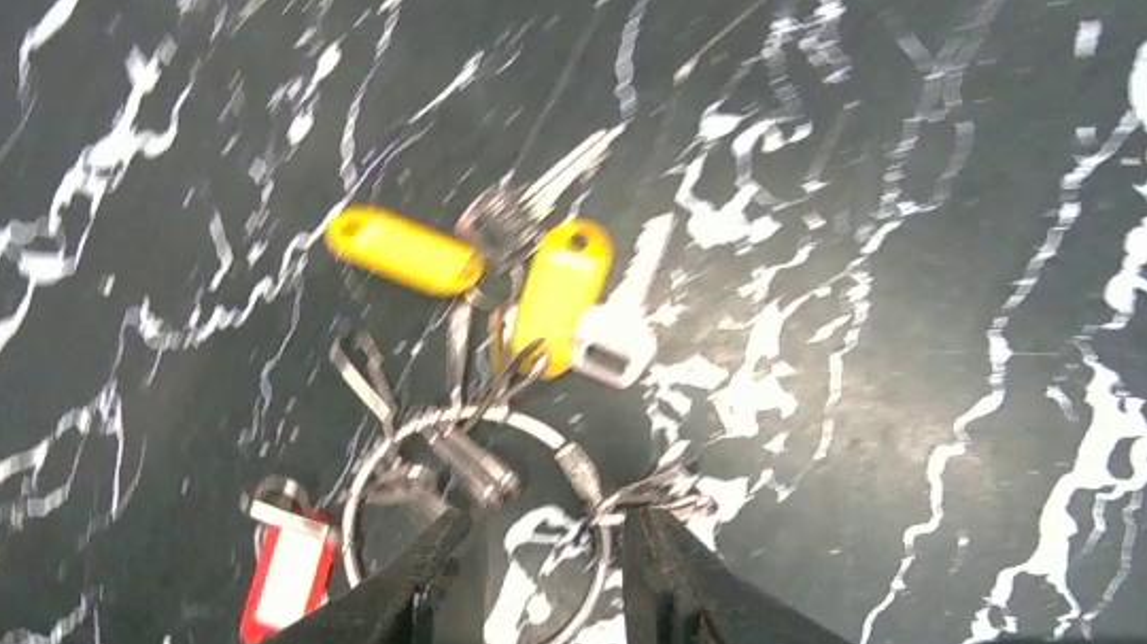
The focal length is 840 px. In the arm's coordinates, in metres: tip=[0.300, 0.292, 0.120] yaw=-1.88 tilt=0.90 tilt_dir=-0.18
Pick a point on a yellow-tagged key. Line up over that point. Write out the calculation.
Yellow-tagged key: at (381, 241)
Going straight down, the gripper lands at: (591, 472)
Gap right in the image ≈ -0.062 m
Gap up in the image ≈ 0.069 m
Image right, in the arm's axes = (cos(yaw), sin(yaw)) = (cos(-1.88), sin(-1.88)) = (-0.304, -0.953)
Image up, in the arm's axes = (-sin(yaw), cos(yaw)) = (0.953, -0.304)
Move = gap right * image right + gap up * image up = -0.062 * (-0.304, -0.953) + 0.069 * (0.953, -0.304) = (0.085, 0.038) m
Goal = tip + move = (0.300, 0.292) + (0.085, 0.038) = (0.385, 0.330) m
Length of the move = sqrt(0.085^2 + 0.038^2) = 0.093 m
Lined up before moving (within 0.02 m)? 0.093 >= 0.02, so no
